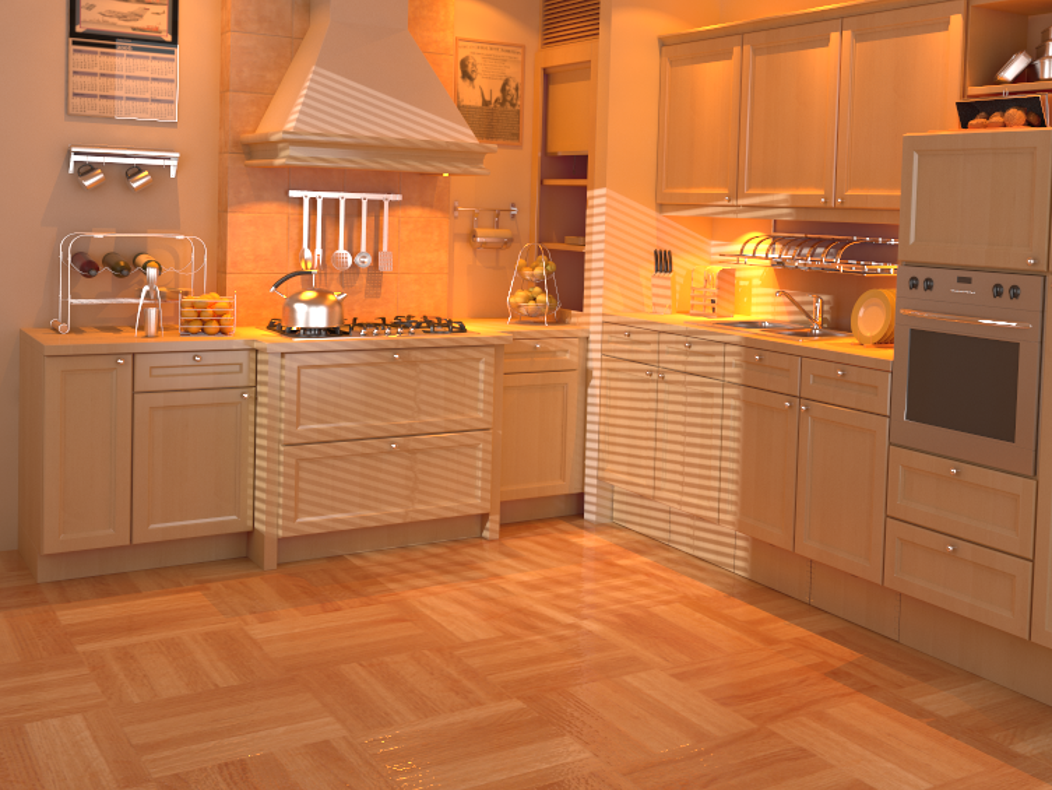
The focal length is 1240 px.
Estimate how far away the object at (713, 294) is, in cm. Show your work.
Endpoints: (713, 264), (713, 316)
Real size: about 23.4 cm
Size in the image = 316 - 264 = 52 px
Distance from the camera = focal length * real size / size in the image = 1240 * 23.4 / 52 = 558.0 cm
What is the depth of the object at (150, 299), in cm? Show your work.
Endpoints: (148, 257), (148, 336)
Real size: about 30.0 cm
Size in the image = 336 - 257 = 79 px
Distance from the camera = focal length * real size / size in the image = 1240 * 30.0 / 79 = 470.9 cm
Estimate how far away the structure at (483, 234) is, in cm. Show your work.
Endpoints: (452, 214), (517, 214)
Real size: about 30.9 cm
Size in the image = 517 - 452 = 65 px
Distance from the camera = focal length * real size / size in the image = 1240 * 30.9 / 65 = 589.5 cm
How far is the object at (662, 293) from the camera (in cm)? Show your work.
Endpoints: (662, 273), (662, 314)
Real size: about 18.9 cm
Size in the image = 314 - 273 = 41 px
Distance from the camera = focal length * real size / size in the image = 1240 * 18.9 / 41 = 571.6 cm
